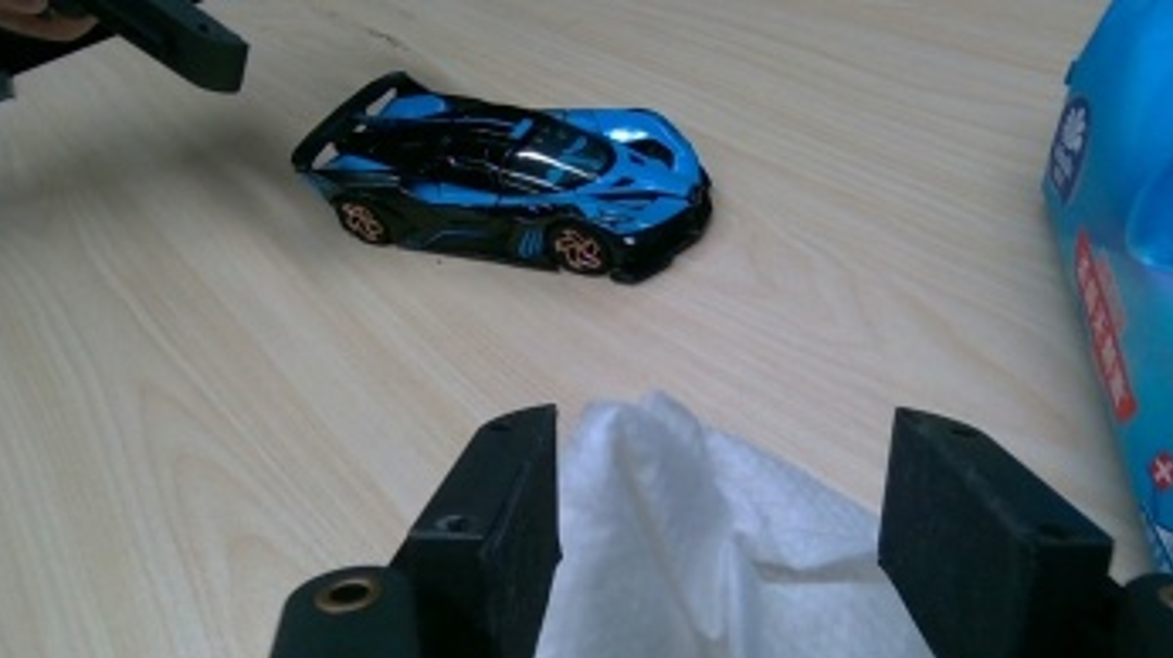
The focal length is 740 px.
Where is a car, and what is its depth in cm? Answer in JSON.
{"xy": [567, 191], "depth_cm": 24.6}
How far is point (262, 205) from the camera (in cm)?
31.0
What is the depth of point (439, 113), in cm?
27.9
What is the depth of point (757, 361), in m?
0.215
